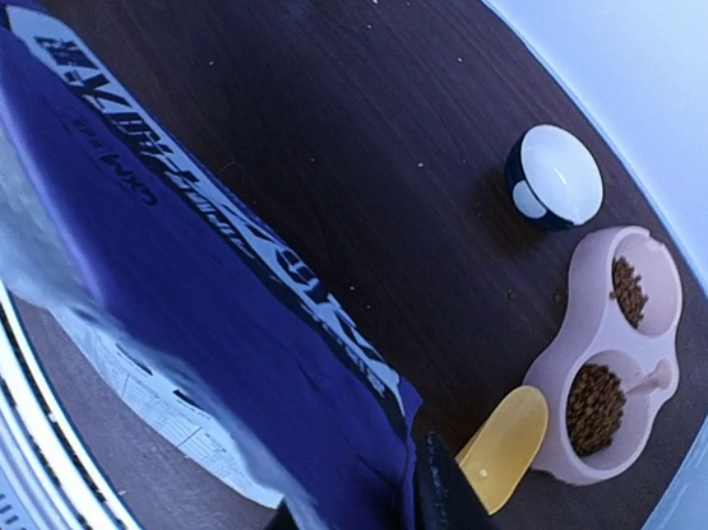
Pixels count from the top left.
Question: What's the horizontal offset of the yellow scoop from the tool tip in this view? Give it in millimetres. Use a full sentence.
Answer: Measured left/right from the fingertips, the yellow scoop sits 100 millimeters to the right.

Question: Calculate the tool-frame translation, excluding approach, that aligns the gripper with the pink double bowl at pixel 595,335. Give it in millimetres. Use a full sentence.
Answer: To center the pink double bowl at pixel 595,335 on the tool axis, the gripper moves 211 millimeters to the right and 164 millimeters down.

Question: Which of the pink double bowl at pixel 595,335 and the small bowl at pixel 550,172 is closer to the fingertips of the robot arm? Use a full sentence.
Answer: The hand is nearer to either the pink double bowl at pixel 595,335 or the small bowl at pixel 550,172, and that one is the pink double bowl.

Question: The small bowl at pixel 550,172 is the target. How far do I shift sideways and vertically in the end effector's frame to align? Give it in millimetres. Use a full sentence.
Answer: In the gripper's frame, pointing the fingers straight at the small bowl at pixel 550,172 calls for a shift of 196 millimeters to the right and 47 millimeters down.

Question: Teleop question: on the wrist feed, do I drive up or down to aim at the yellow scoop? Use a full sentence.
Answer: To face the yellow scoop head-on, the arm should shift in its camera frame down.

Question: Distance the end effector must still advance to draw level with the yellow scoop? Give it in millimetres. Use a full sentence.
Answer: The approach-axis offset between the TCP and the yellow scoop is 146 millimeters.

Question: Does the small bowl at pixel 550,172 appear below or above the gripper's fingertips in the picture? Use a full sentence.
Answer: In the picture, the small bowl at pixel 550,172 is above the gripper's fingertips.

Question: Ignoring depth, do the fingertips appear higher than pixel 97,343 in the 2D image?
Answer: No.

